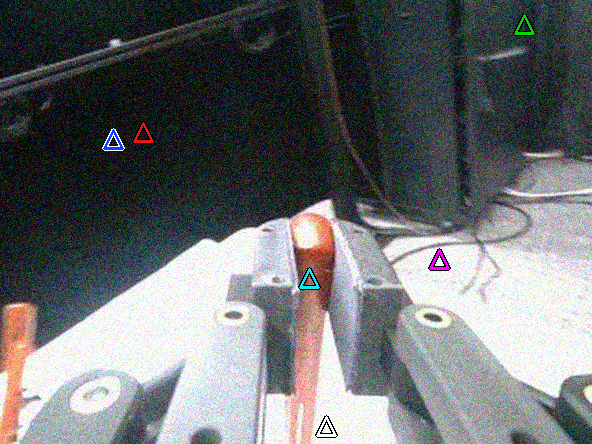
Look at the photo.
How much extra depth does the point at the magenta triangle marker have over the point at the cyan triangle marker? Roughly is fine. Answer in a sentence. The point at the magenta triangle marker is more remote from the camera than the point at the cyan triangle marker by 1478 mm.
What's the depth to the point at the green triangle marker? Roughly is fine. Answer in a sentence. In camera coordinates, the point at the green triangle marker has a depth of 1484 mm.
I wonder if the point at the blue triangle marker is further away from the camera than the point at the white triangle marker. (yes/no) yes
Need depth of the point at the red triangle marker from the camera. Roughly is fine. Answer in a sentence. The point at the red triangle marker lies at roughly 1136 mm from the camera.
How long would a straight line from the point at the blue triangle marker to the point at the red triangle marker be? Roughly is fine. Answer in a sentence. The 3D distance between the point at the blue triangle marker and the point at the red triangle marker comes to 90 mm.
